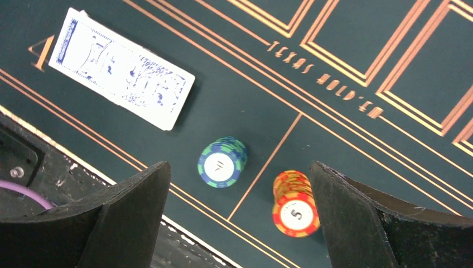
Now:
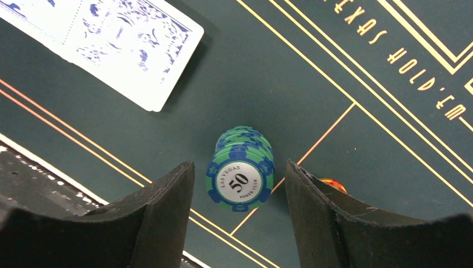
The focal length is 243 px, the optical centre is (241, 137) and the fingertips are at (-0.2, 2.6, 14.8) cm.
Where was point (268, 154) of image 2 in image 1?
[237, 148]
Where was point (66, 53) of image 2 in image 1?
[115, 100]
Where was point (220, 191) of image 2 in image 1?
[208, 174]
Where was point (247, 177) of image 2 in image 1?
[223, 162]
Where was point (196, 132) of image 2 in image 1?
[196, 142]
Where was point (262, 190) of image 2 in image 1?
[234, 171]
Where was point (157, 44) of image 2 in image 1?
[167, 88]
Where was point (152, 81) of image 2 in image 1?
[165, 111]
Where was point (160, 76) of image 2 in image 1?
[171, 107]
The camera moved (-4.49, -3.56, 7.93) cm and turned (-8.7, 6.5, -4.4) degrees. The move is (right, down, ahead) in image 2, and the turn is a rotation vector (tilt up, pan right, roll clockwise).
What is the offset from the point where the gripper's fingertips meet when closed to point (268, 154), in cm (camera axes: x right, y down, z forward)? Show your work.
In image 1: (237, 148)
Lens distortion: small
Without the rotation = (237, 148) rotated by (8.7, -6.5, 4.4) degrees = (210, 110)
Disparity in x = 210 - 268 = -58 px
Pixels from centre = 210 - 241 = -31 px
Depth = (focal length × move right - pixels from centre × move ahead) / disparity = (243 × (-4.49) - (-31) × 7.93) / (-58) = (-1091.07 - (-245.83)) / (-58) = -845.24 / (-58) = 14.6 cm
Right of the camera = (x - centre x) × depth / focal length = (268 - 241) × 14.6 / 243 = 1.6 cm
Down from the camera = (y - centre y) × depth / focal length = (154 - 137) × 14.6 / 243 = 1.0 cm
From the fingertips = (right, down, depth) - fingertips = (1.6, 1.0, 14.6) - (-0.2, 2.6, 14.8) = (1.8, -1.6, -0.2) cm
Would the fingertips close on that exact spot? maybe
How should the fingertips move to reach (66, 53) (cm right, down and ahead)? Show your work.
In image 1: (115, 100)
Lens distortion: small, but there's too little parallax to triangulate reliably
Depth by eye ≈ 15.4 cm
Right of the camera ≈ -11.3 cm
Down from the camera ≈ -5.4 cm
From the fingertips = (right, down, depth) - fingertips = (-11.3, -5.4, 15.4) - (-0.2, 2.6, 14.8) = (-11.1, -8.0, 0.6) cm
Would the fingertips close on that exact spot? no
